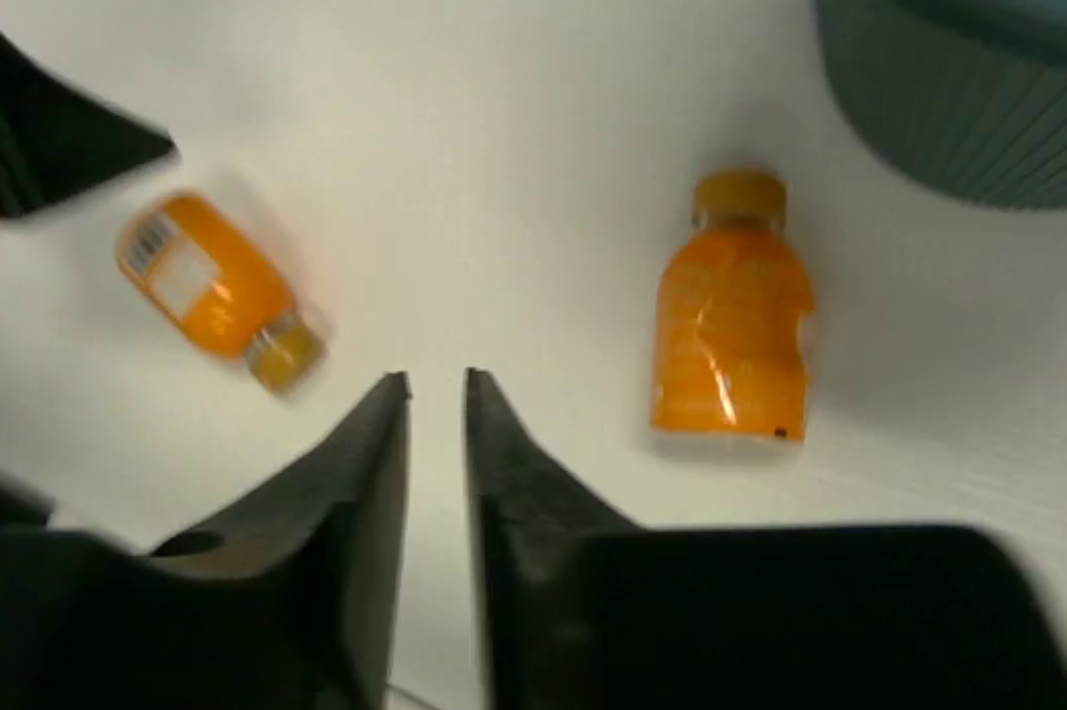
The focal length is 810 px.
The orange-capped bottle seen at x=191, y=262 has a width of 6.0 centimeters.
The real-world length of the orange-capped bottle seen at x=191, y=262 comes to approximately 12.3 centimeters.
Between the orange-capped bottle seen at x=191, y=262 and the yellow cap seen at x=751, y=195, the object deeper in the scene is the orange-capped bottle.
